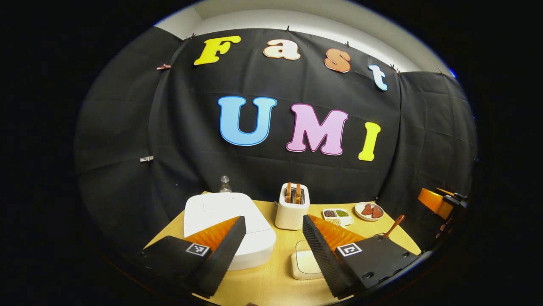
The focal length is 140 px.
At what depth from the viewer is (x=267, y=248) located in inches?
9.35

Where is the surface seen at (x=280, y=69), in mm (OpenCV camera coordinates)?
(52, -573, 647)

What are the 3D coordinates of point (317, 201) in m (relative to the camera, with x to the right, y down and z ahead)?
(0.313, 0.344, 0.828)

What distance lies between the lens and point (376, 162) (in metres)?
0.77

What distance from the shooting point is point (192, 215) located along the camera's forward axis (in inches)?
12.45

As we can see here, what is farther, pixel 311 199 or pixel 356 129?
pixel 311 199

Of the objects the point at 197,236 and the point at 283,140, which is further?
the point at 283,140

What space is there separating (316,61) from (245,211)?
0.97 m

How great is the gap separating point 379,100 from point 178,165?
1.47 metres

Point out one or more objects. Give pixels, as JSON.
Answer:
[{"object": "table", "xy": [271, 285]}]

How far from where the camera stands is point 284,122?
73.1 centimetres

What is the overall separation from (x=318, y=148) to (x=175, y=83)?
105.3 centimetres

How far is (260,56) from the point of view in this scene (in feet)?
2.05

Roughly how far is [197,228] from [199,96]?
0.79 metres

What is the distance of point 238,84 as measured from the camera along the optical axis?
67.2 centimetres

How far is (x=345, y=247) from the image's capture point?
61 millimetres

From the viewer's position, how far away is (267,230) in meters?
0.30

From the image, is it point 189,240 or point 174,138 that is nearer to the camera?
point 189,240
